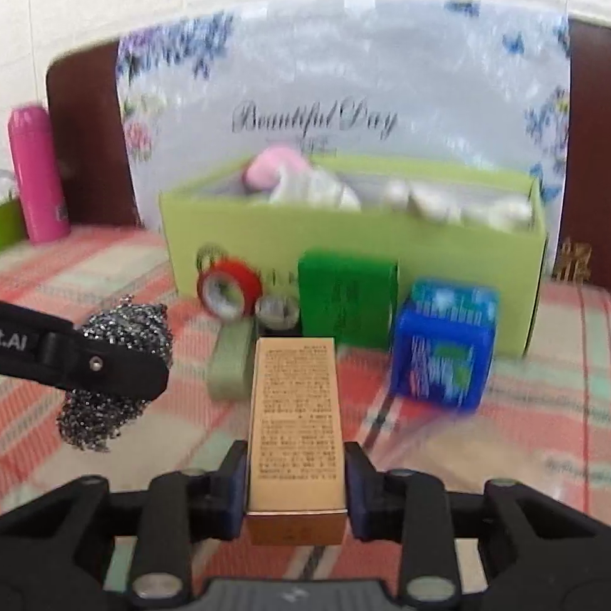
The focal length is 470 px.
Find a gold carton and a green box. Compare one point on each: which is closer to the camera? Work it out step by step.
Gold carton: at (297, 427), depth ≈ 13.1 cm
Green box: at (346, 300), depth ≈ 28.6 cm
Compare the depths: 13.1 < 28.6
Closer to the camera: gold carton
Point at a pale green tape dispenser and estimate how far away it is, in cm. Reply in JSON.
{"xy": [232, 360], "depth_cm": 26.4}
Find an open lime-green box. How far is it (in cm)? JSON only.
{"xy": [355, 234], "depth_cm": 28.0}
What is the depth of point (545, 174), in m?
0.340
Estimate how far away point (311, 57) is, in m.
0.374
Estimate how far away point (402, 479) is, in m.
0.094
